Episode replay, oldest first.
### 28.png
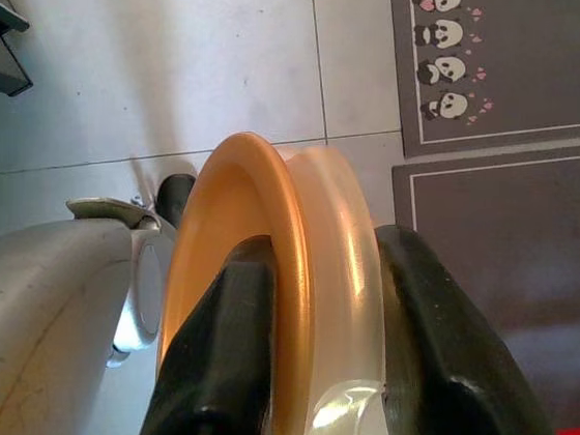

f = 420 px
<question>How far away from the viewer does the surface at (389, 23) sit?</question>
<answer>59.4 cm</answer>
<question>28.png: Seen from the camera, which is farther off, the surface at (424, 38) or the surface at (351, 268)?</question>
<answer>the surface at (424, 38)</answer>
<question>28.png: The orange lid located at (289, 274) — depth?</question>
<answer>7.9 cm</answer>
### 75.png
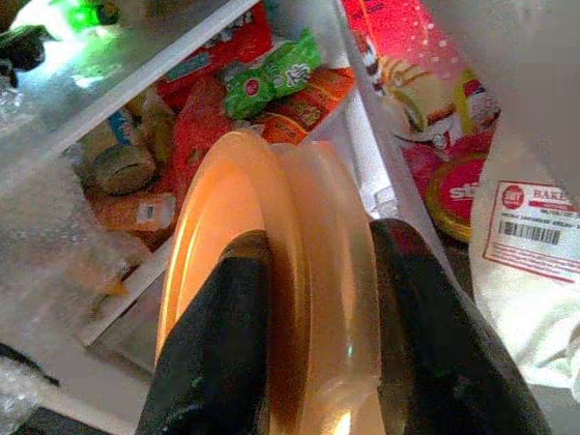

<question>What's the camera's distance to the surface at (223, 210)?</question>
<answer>16.9 cm</answer>
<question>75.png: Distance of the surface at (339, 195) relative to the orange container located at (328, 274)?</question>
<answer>2.1 cm</answer>
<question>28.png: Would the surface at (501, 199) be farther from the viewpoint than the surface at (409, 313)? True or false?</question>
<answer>true</answer>
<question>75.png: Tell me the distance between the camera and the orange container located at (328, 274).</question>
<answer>7.8 cm</answer>
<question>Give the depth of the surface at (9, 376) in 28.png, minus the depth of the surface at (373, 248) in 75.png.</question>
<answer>4.8 cm</answer>
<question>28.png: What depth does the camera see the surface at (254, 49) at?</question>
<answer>58.6 cm</answer>
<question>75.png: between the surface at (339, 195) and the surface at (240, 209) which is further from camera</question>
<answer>the surface at (240, 209)</answer>
